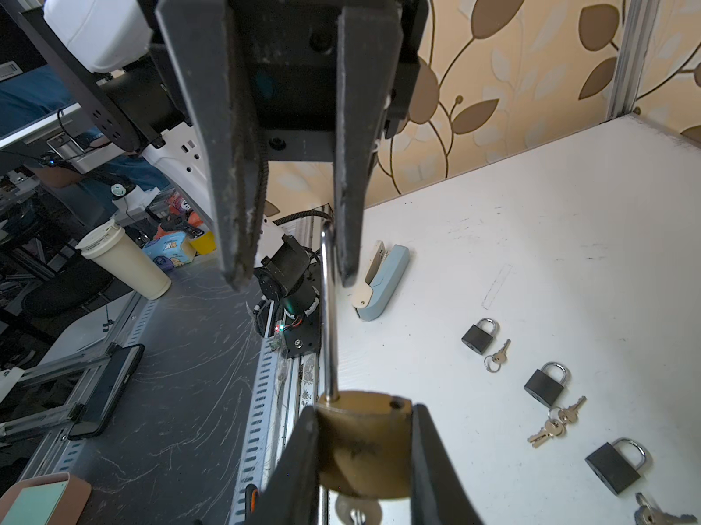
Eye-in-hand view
Q1. Which is at less depth: the point at 322,53 or the point at 169,170?
A1. Going with the point at 322,53.

Q2. Looking at this photo, what's the depth of the point at 589,428?
A2. Somewhere near 30.7 cm.

Q3. Is the point at 543,421 nearer the camera than the point at 44,428 is? Reply YES or NO.
A3. YES

Q4. Tell me the distance from the viewpoint to the point at 642,123.
A4. 57.2 cm from the camera.

Q5. How far from the point at 169,170 is the point at 642,123?
A5. Around 86.7 cm.

Q6. So how far away from us is the point at 463,242 in this picture?
A6. I'd estimate 54.2 cm.

